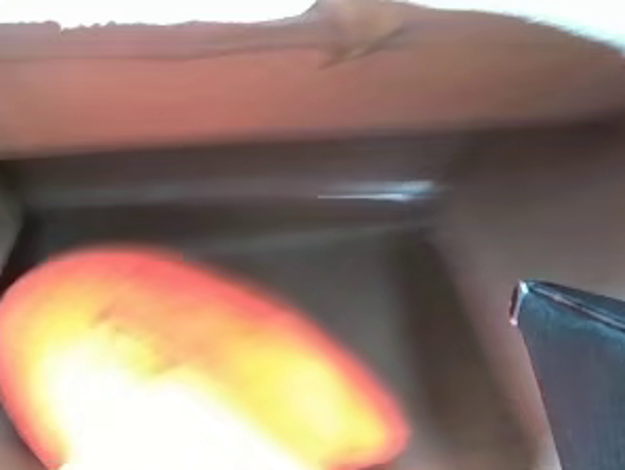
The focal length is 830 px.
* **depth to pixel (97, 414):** 17.7 cm
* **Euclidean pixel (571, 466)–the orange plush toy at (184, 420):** 9.8 cm
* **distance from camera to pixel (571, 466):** 9.7 cm
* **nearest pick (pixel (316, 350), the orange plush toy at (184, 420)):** The orange plush toy at (184, 420)
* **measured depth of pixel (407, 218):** 26.5 cm
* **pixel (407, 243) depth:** 26.0 cm
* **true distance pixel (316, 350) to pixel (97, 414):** 5.6 cm
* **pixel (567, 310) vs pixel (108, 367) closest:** Pixel (567, 310)
